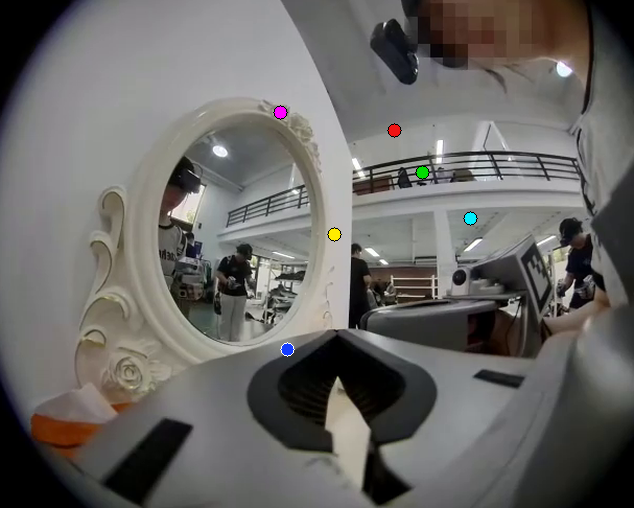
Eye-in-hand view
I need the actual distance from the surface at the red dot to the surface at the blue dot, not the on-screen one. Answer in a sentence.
Measured in 3D, the distance from the surface at the red dot to the surface at the blue dot is 3.62 m.
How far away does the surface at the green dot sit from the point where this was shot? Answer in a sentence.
The camera depth at the surface at the green dot is 2.65 m.
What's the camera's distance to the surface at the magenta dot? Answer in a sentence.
The camera depth at the surface at the magenta dot is 0.34 m.
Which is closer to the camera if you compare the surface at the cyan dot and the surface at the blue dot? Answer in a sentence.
In the comparison between the surface at the cyan dot and the surface at the blue dot, the closer to the camera is the surface at the blue dot.
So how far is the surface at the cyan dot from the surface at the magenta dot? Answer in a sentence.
The surface at the cyan dot and the surface at the magenta dot are 3.74 m apart.
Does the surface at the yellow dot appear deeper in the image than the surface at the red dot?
no
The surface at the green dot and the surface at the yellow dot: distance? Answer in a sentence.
The surface at the green dot and the surface at the yellow dot sit about 3.32 m from each other.
